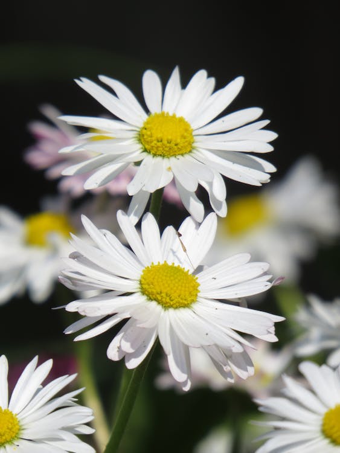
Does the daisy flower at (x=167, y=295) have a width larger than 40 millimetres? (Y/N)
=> N.
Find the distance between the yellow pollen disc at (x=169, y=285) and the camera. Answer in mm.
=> 133 millimetres.
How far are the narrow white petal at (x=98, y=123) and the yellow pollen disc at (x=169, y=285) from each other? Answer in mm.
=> 25 millimetres.
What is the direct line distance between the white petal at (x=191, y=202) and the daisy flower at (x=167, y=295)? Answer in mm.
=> 12 millimetres.
